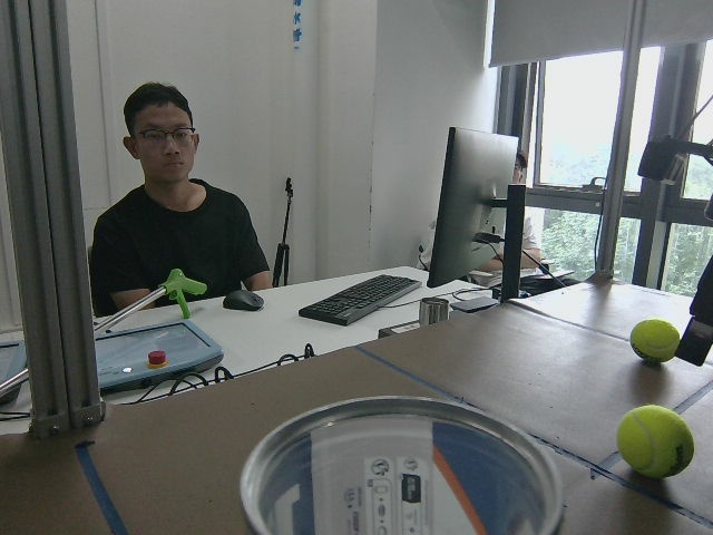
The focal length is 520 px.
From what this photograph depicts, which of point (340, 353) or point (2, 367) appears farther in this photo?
point (2, 367)

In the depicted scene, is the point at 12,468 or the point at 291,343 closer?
the point at 12,468

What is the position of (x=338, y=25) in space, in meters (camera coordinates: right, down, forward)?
(-0.086, -1.108, 2.338)

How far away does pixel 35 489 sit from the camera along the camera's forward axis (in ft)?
1.520

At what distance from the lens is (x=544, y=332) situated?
0.915 meters

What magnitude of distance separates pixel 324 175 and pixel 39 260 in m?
2.104

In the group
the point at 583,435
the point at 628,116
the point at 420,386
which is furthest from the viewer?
the point at 628,116

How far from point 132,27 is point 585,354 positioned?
229.3 cm

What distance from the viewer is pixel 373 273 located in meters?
1.708

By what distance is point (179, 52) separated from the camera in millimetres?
2388

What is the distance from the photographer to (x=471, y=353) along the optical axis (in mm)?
808

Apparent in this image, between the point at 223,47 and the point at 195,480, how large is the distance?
2.437 meters

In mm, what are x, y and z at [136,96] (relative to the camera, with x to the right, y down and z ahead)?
(-575, -454, 1349)

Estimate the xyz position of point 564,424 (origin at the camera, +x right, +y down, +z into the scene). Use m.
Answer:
(0.241, 0.179, 0.603)

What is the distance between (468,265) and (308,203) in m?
1.573

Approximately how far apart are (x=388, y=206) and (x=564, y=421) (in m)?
1.909

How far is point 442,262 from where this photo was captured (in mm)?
1043

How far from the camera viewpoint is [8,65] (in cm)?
45.8

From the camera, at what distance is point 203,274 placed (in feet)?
4.836

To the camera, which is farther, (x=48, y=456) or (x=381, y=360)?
(x=381, y=360)

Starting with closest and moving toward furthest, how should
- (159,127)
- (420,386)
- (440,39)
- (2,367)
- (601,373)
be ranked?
(420,386)
(601,373)
(2,367)
(159,127)
(440,39)

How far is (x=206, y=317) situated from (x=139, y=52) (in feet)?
5.294

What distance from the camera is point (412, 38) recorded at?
2362 millimetres
